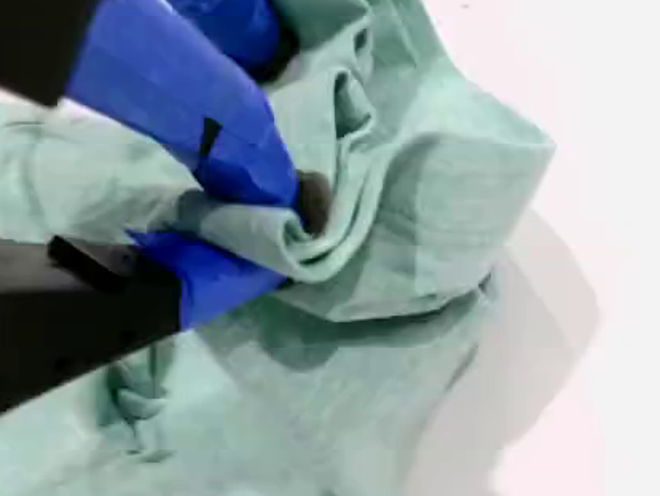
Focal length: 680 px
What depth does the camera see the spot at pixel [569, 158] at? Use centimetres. That's 15.3 centimetres.
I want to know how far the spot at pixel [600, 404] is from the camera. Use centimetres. About 13.5 centimetres.
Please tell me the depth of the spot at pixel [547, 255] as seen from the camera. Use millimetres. Close to 150 millimetres.
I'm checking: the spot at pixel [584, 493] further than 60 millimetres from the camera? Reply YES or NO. YES
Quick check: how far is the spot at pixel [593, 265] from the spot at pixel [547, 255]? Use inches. 0.4 inches or so.
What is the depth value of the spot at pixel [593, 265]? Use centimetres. Roughly 14.3 centimetres.
